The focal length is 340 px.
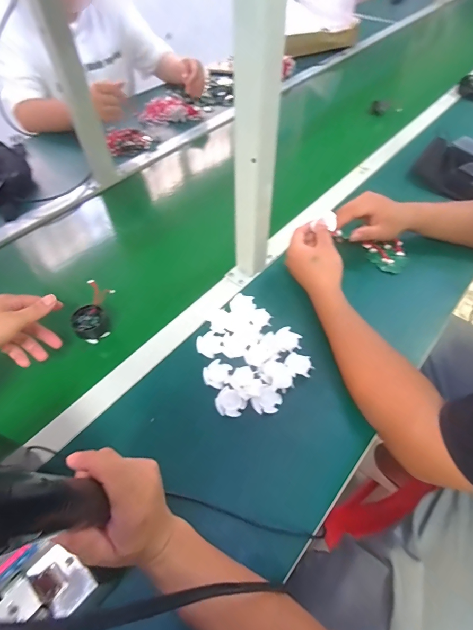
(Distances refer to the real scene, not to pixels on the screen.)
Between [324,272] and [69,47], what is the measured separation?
0.56 m

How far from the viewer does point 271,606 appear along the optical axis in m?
0.32

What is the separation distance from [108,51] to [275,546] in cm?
132.3

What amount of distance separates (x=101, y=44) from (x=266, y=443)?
3.978ft

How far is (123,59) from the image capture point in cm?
107.7

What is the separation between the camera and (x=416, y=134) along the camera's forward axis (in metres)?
0.89

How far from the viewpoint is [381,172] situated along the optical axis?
31.42 inches

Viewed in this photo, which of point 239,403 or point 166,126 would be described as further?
point 166,126

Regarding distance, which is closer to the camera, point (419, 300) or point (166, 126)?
point (419, 300)

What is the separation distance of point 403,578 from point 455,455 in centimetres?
24.1

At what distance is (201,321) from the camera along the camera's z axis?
0.55 meters

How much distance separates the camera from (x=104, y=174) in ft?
2.62

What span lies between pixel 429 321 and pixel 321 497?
1.123ft

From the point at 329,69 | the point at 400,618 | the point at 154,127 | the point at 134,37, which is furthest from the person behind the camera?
the point at 329,69

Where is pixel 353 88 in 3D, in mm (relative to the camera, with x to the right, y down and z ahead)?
(482, -931, 1410)

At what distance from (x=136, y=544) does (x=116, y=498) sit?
49 mm

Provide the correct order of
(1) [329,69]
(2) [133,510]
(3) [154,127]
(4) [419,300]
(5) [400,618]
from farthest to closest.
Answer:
(1) [329,69] > (3) [154,127] > (4) [419,300] > (5) [400,618] > (2) [133,510]

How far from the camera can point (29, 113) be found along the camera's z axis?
0.88m

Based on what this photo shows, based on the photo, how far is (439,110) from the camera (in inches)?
37.78

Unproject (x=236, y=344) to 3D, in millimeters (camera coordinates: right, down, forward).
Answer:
(0, 45, 524)

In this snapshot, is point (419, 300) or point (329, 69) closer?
point (419, 300)

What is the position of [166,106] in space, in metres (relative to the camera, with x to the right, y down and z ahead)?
(-0.196, -0.584, 0.958)

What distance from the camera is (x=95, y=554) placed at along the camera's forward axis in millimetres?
276
